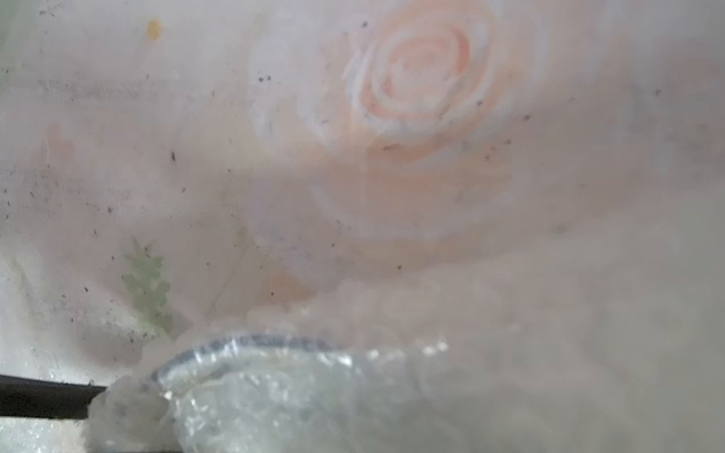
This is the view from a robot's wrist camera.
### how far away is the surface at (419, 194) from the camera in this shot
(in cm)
13.6cm

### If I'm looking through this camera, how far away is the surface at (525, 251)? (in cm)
13.2cm

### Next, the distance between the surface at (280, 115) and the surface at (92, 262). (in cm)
9.7cm

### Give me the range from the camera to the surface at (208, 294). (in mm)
155mm

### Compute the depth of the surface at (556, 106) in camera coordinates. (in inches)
5.0in

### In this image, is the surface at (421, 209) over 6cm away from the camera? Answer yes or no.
Yes

